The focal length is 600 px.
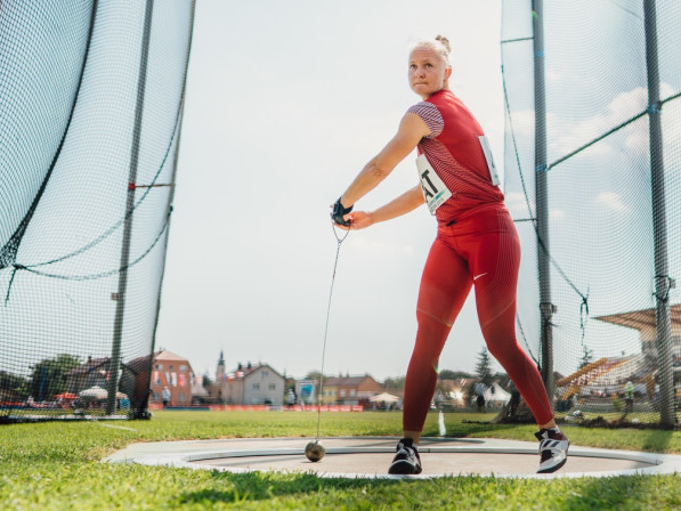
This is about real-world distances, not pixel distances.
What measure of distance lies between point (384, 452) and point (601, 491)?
78.2 inches

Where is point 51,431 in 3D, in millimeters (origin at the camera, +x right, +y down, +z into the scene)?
(-2181, 1338, 4690)

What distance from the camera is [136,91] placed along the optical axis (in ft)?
20.8

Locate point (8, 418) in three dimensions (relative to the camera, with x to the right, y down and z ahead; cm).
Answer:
(-315, 155, 591)

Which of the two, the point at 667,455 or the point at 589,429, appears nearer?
the point at 667,455

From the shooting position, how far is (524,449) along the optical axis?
3.26 metres

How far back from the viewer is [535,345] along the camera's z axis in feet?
19.5

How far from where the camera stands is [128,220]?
678cm

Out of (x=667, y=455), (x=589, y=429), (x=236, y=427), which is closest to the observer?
(x=667, y=455)

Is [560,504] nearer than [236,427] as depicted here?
Yes

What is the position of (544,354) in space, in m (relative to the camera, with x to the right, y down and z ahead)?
(2.04, 0.98, 5.81)

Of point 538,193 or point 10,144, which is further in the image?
point 538,193

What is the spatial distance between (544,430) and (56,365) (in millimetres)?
5592

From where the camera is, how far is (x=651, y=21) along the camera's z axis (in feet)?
16.7

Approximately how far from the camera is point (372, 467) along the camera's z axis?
2.56 m

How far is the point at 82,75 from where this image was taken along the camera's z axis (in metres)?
4.17

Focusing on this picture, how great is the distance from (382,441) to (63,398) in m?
4.17

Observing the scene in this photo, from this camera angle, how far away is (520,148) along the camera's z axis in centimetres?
615

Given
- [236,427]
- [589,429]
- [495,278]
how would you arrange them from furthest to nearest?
[236,427], [589,429], [495,278]

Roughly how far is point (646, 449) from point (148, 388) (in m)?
6.15

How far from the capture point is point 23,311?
18.5 ft

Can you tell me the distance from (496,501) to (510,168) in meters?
5.34

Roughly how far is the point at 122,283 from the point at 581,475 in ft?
20.3
